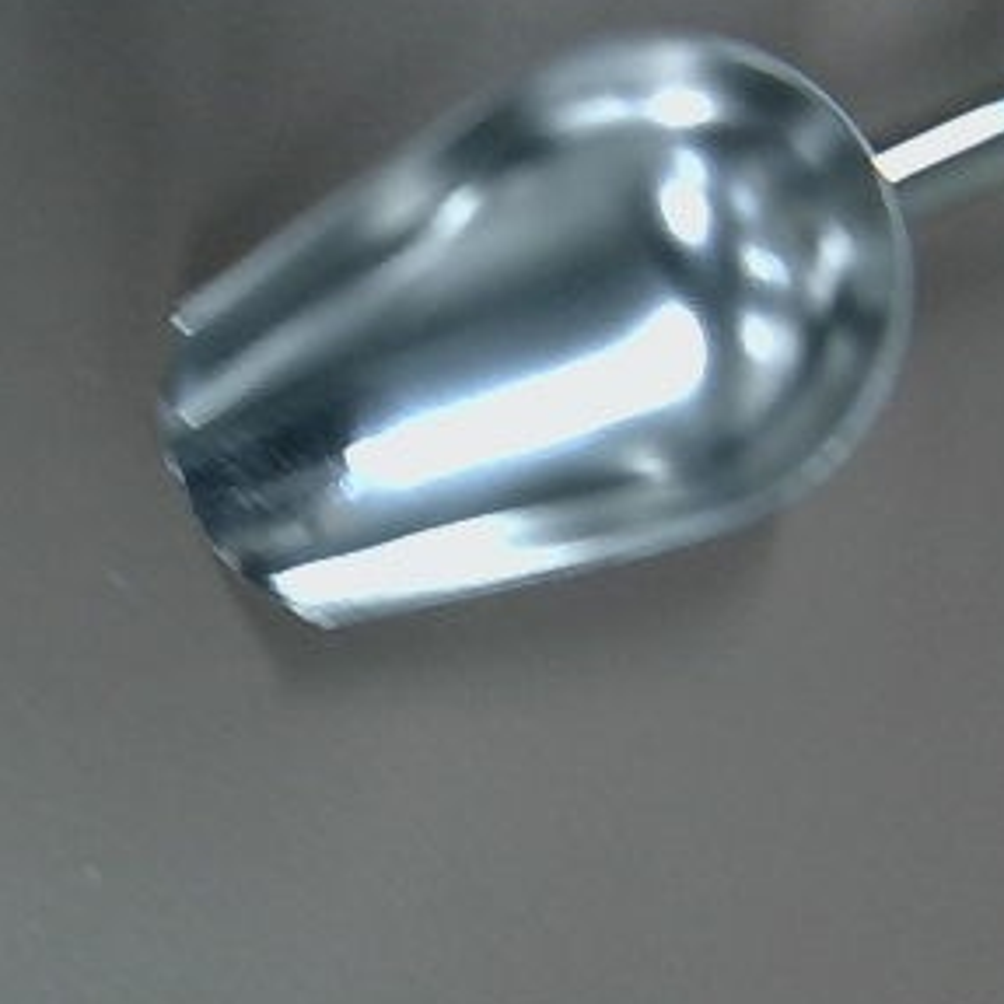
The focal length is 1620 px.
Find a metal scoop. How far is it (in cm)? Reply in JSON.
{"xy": [550, 376], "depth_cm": 32.4}
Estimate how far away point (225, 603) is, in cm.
34.4
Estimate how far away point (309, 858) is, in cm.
34.8
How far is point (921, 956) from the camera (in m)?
0.367
